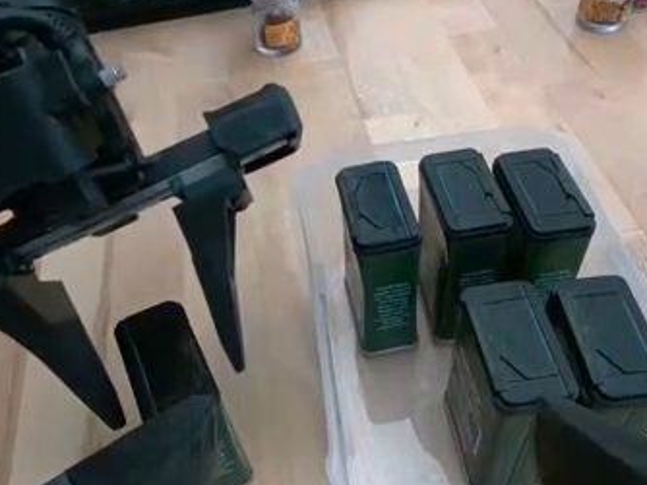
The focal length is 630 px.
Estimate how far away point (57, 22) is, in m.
0.195
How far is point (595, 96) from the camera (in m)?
0.466
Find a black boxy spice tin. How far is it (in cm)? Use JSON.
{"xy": [554, 218], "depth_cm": 27.5}
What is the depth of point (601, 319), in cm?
23.9
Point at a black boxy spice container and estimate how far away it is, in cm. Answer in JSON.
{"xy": [512, 369], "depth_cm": 23.0}
